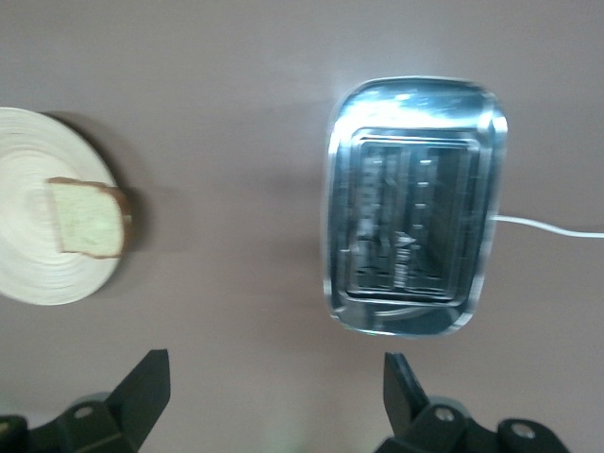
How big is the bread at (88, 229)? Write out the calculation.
Real size: about 11.3 cm
Endpoints: (88, 181), (88, 256)
Apparent size = 256 - 181 = 75 px
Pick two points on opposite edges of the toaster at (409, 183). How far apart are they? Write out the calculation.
Real size: about 23.1 cm
Endpoints: (352, 91), (479, 293)
Apparent size = sqrt((479 - 352)^2 + (293 - 91)^2) = 239 px
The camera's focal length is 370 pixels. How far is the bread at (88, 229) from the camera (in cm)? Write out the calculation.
Depth = focal length * real size / apparent size = 370 * 11.3 / 75 = 55.7 cm
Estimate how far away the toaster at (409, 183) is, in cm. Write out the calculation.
Depth = focal length * real size / apparent size = 370 * 23.1 / 239 = 35.8 cm
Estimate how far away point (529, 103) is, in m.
0.47
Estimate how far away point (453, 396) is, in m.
0.59
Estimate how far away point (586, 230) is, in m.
0.50
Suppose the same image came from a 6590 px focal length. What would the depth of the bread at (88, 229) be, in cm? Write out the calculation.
Depth = focal length * real size / apparent size = 6590 * 11.3 / 75 = 992.9 cm
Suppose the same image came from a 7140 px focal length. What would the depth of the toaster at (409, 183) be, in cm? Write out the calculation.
Depth = focal length * real size / apparent size = 7140 * 23.1 / 239 = 690.1 cm
